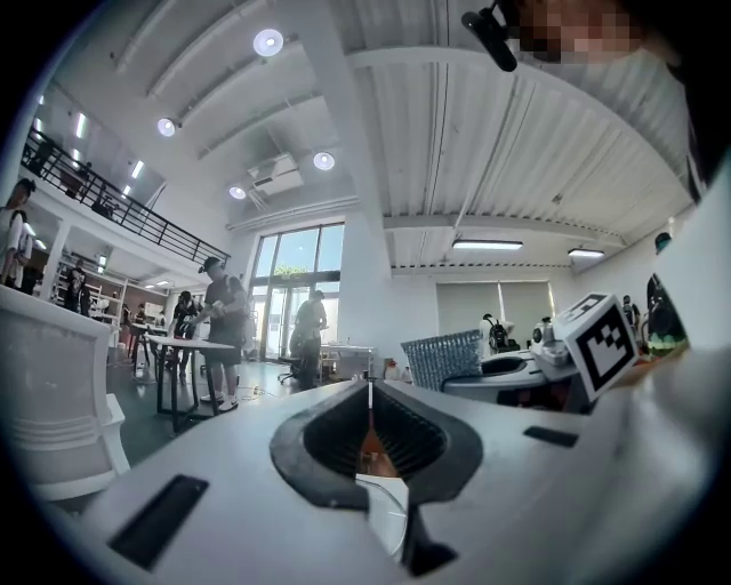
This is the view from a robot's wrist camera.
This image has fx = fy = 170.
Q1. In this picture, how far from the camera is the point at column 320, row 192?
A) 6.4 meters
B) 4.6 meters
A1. B

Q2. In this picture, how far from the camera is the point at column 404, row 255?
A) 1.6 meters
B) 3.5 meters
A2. B

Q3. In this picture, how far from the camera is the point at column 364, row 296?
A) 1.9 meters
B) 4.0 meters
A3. B

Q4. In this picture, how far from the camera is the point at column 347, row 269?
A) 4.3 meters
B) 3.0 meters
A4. A

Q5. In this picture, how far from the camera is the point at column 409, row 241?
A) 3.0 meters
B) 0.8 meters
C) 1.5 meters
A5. A

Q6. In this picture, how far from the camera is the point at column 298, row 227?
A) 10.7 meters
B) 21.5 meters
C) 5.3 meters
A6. C

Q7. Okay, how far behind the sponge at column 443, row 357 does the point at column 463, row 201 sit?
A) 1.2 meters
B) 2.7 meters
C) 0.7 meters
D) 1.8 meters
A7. D

